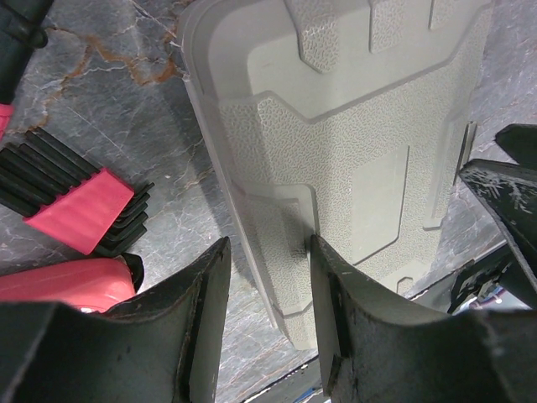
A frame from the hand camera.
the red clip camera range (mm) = 130
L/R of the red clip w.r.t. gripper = left
